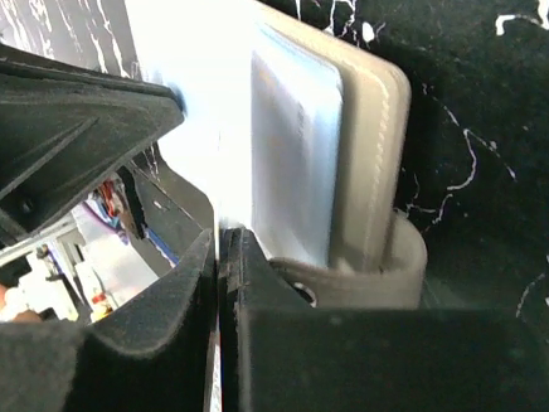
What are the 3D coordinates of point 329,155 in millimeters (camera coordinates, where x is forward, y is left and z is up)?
(120, -13, 12)

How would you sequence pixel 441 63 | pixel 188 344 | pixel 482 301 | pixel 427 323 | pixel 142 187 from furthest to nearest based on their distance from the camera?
pixel 142 187 > pixel 482 301 > pixel 441 63 > pixel 188 344 > pixel 427 323

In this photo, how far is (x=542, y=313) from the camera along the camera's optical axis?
4.72 inches

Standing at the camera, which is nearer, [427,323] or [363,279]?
[427,323]

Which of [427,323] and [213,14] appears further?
[213,14]

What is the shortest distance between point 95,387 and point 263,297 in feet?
0.17

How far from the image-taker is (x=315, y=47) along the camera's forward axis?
0.390ft

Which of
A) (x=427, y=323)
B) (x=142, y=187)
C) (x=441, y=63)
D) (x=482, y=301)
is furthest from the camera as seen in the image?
(x=142, y=187)

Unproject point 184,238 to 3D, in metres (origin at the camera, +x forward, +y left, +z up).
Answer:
(0.336, 0.061, -0.022)

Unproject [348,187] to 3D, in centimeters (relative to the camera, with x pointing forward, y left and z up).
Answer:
(12.2, -1.8, 0.5)

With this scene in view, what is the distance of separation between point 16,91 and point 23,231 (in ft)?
0.18

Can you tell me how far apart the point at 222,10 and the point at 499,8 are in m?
0.08

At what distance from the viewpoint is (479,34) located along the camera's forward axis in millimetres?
99

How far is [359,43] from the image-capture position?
125 millimetres

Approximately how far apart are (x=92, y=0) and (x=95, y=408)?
0.901 ft

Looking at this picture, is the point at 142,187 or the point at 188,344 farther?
the point at 142,187

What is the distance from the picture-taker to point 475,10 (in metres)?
0.10

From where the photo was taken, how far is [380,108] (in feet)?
0.35

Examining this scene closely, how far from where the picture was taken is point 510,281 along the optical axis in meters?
0.12

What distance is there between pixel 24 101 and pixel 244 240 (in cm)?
9.6

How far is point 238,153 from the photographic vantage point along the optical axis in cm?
15.8

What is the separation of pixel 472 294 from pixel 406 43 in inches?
2.69

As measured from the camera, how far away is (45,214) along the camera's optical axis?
0.628 ft
